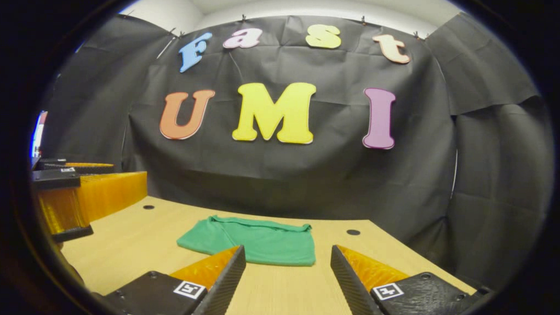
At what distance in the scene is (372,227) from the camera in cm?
60.4

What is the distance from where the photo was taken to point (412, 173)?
2.011 feet

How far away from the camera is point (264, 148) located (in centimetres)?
72.9

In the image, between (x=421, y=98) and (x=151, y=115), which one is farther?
(x=151, y=115)

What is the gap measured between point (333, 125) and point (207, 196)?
0.656 meters

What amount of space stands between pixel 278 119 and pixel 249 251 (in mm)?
576

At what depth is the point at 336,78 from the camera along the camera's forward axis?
27.88 inches

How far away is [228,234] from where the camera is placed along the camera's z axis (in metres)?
0.486

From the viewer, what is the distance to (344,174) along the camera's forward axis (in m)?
0.686

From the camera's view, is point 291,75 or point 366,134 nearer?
point 366,134

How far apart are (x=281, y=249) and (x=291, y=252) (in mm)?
31

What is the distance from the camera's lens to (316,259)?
385mm

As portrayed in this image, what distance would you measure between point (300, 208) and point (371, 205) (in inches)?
12.86

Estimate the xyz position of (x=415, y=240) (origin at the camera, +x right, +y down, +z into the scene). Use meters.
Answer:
(0.648, 0.436, 0.554)

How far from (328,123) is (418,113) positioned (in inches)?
18.71

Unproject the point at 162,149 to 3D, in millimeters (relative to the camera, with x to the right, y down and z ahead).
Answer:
(-593, -57, 735)

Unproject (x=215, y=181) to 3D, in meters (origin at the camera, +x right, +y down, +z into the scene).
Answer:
(-0.286, 0.116, 0.730)

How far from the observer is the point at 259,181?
0.721 m

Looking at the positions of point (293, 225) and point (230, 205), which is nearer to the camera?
point (293, 225)

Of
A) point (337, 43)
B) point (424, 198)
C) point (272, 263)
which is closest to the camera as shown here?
point (272, 263)

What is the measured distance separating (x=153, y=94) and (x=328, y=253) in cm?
123.7

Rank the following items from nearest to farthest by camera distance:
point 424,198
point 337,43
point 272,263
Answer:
point 272,263 → point 424,198 → point 337,43

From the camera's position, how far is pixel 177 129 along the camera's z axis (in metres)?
0.750
